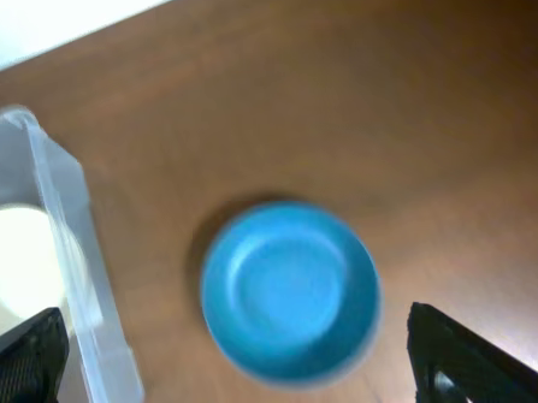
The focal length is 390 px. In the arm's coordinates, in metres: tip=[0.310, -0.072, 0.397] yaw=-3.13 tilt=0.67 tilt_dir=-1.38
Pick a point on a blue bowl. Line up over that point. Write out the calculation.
Blue bowl: pixel (291, 283)
Where the gripper would land: (274, 286)
Offset right in the picture ≈ 0.022 m
Offset up in the picture ≈ 0.005 m
Picture right, in the arm's axes = (cos(yaw), sin(yaw)) = (cos(-3.13), sin(-3.13)) = (-1.000, -0.012)
Picture up, in the arm's axes = (-sin(yaw), cos(yaw)) = (0.012, -1.000)
Move = offset right * picture right + offset up * picture up = 0.022 * (-1.000, -0.012) + 0.005 * (0.012, -1.000) = (-0.022, -0.005) m
Goal = tip + move = (0.310, -0.072) + (-0.022, -0.005) = (0.288, -0.077) m
Length of the move = sqrt((-0.022)^2 + (-0.005)^2) = 0.023 m
Lined up to begin with (within 0.02 m)? 0.023 >= 0.02, so no
